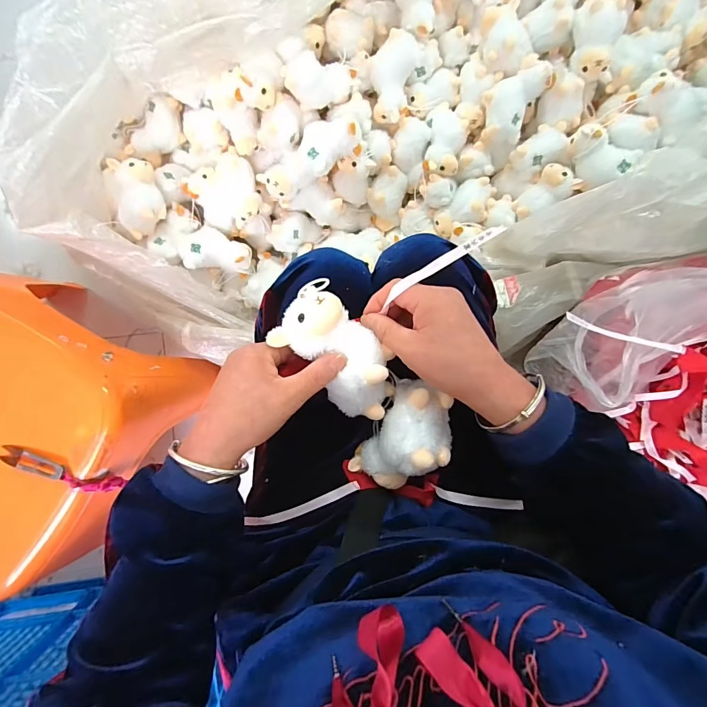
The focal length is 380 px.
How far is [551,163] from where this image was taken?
0.64m

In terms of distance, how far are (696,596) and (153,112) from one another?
922mm

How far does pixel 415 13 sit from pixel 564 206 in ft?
1.41

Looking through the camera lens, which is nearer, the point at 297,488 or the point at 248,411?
the point at 248,411

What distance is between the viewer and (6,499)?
517mm

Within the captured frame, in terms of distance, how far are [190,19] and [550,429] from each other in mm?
675

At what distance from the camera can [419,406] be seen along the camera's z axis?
34.9 centimetres

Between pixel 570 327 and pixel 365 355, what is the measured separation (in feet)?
1.32

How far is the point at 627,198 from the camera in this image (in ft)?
1.59

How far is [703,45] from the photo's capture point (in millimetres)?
671

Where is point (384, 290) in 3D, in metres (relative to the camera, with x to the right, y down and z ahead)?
(0.028, -0.056, 0.339)

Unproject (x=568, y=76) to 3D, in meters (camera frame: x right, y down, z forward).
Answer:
(0.339, -0.438, 0.605)

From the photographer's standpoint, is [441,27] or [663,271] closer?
[663,271]

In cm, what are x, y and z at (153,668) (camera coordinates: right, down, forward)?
(-14.1, 22.2, 27.0)

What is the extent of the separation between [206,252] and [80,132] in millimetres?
232

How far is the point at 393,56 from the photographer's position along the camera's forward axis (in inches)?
24.67

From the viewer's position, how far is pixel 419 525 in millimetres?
367

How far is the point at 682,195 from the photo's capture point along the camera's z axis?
1.609 ft

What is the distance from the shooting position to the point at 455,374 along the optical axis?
301mm

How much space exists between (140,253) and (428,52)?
1.923ft

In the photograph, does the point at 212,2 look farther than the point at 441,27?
No

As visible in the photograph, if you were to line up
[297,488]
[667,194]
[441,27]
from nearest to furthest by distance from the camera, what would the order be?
[297,488] < [667,194] < [441,27]

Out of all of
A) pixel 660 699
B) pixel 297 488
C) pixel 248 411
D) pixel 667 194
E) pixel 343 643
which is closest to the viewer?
pixel 660 699
